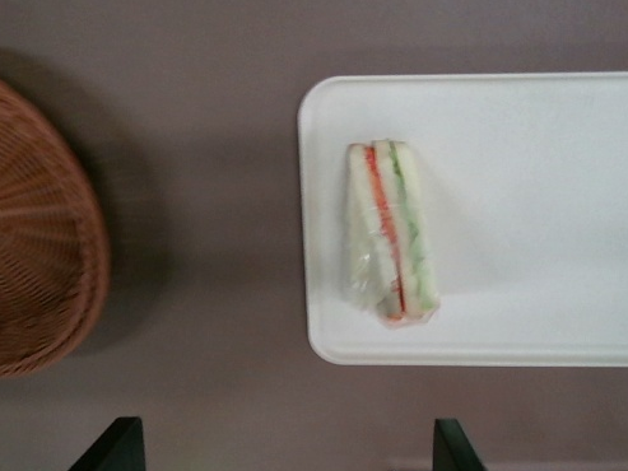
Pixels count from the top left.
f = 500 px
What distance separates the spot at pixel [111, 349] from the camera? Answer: 50.7cm.
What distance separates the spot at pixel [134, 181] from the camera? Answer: 43.9cm.
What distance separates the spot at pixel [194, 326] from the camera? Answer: 48.8cm.
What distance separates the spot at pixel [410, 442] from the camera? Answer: 51.9cm.
